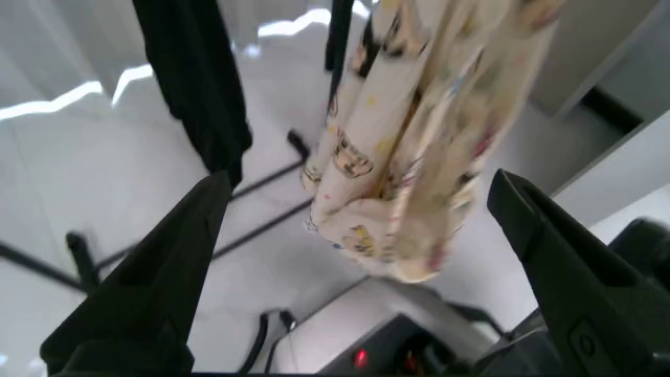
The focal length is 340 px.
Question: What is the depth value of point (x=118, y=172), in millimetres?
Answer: I'd estimate 1064mm.

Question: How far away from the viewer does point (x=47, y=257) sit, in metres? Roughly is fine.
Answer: Point (x=47, y=257) sits about 0.91m away.

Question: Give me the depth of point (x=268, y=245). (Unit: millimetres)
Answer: Roughly 1001mm.

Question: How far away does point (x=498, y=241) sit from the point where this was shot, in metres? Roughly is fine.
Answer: I'd estimate 1.10m.

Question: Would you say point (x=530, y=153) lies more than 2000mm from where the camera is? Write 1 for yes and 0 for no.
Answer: 0

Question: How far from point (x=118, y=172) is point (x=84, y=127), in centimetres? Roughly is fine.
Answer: It's about 23cm.

